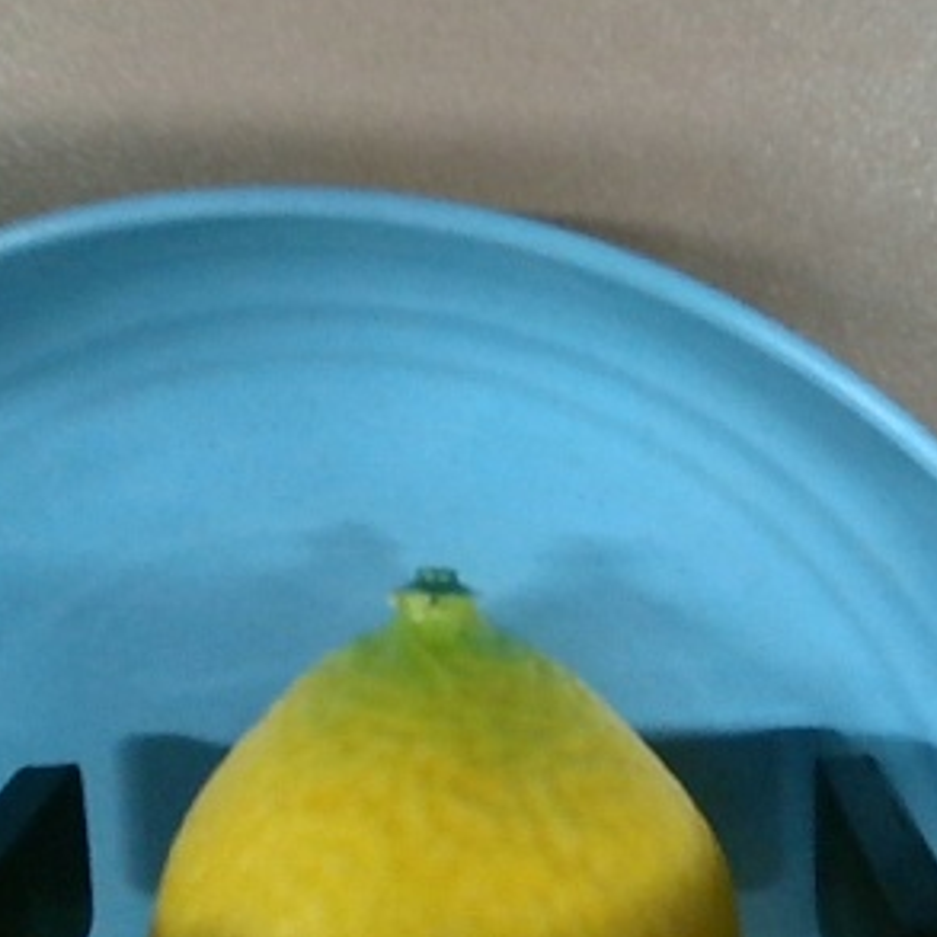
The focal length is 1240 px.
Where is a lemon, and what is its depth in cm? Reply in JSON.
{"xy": [439, 881], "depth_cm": 10.3}
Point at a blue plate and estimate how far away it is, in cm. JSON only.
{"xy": [55, 494], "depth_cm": 14.7}
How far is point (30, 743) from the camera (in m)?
0.153
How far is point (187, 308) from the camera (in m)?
0.138
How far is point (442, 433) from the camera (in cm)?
14.4
